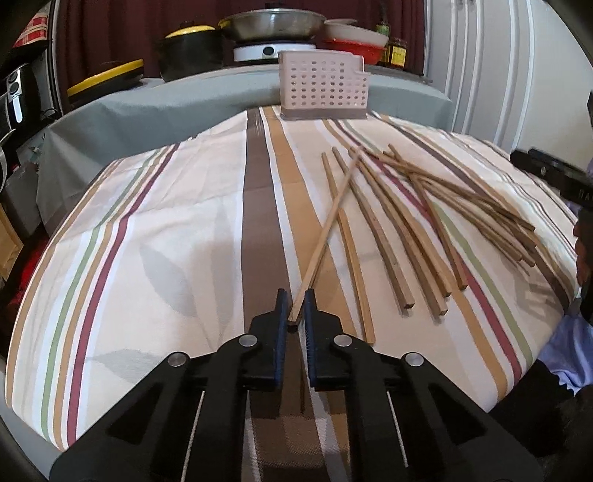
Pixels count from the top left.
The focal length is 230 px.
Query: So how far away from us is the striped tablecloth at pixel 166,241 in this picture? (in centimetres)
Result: around 17.2 centimeters
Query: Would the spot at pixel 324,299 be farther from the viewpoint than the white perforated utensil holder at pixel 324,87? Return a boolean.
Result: false
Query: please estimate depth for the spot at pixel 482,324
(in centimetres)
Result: around 11.4 centimeters
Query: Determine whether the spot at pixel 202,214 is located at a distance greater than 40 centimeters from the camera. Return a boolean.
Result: false
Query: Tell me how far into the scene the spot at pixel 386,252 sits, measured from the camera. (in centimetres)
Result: around 15.9 centimeters
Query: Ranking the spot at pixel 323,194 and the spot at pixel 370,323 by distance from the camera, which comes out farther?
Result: the spot at pixel 323,194
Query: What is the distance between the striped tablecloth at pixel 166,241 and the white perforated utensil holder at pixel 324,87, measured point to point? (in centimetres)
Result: around 39.4 centimeters
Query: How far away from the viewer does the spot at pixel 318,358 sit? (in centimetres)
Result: around 7.2 centimeters
